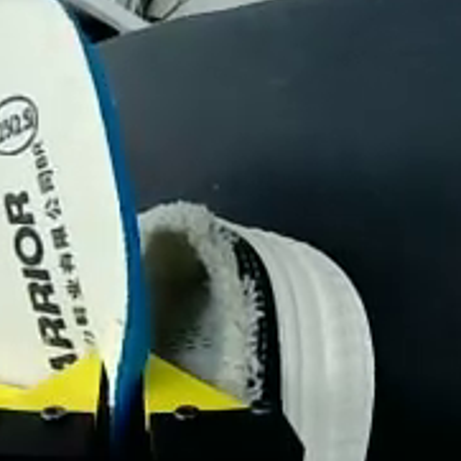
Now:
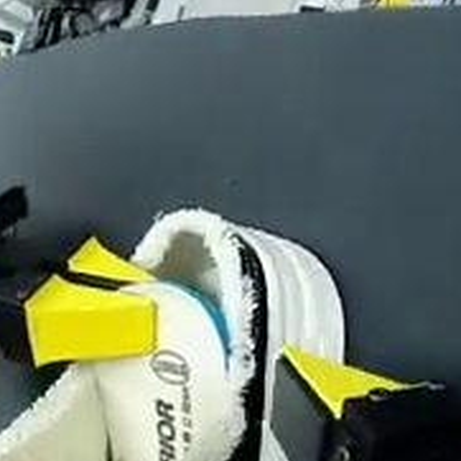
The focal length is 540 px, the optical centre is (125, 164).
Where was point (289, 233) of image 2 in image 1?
[284, 230]
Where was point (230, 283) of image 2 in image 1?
[226, 289]
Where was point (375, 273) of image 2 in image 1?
[398, 273]
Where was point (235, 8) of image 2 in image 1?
hidden
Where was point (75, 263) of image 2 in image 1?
moved
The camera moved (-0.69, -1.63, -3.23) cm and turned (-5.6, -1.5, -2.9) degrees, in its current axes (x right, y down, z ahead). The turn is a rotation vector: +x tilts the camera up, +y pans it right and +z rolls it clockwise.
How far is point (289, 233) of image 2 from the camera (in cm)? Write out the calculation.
Match in image 1: (284, 230)
Lens distortion: too large to triangulate
Depth: about 20.2 cm
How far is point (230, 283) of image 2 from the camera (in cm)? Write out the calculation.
Match in image 1: (226, 289)
Lens distortion: small
Without the rotation = (226, 289) rotated by (5.6, 1.5, 2.9) degrees = (234, 240)
Disparity in y = 240 - 283 = -43 px
Pixels from centre = 240 - 164 = 76 px
Depth = (focal length * move down - pixels from centre * move ahead) / disparity = (540 * (-1.63) - 76 * (-3.23)) / (-43) = (-880.2 - (-245.48)) / (-43) = -634.72 / (-43) = 14.8 cm
